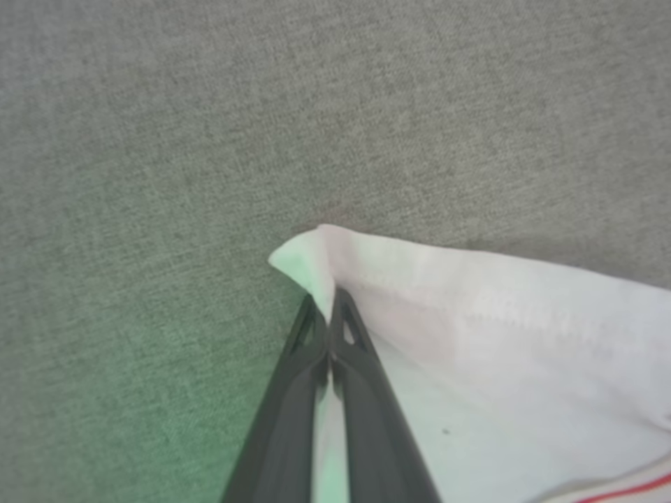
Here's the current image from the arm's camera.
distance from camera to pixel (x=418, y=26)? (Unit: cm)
9.4 centimetres
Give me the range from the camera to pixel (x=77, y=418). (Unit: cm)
10.1 centimetres
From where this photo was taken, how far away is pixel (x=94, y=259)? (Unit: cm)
9.5 centimetres
